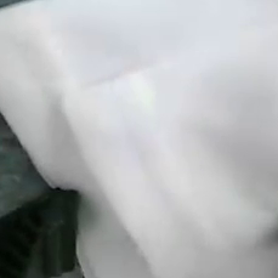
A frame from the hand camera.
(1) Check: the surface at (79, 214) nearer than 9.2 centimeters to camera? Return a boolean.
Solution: false
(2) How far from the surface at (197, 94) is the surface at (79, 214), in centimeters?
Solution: 3.7 centimeters
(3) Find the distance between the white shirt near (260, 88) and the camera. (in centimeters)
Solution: 10.0 centimeters
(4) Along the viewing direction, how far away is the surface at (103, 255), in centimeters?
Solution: 12.2 centimeters
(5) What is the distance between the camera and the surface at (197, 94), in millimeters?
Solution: 102 millimeters
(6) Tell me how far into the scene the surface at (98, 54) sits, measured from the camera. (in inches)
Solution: 3.8 inches
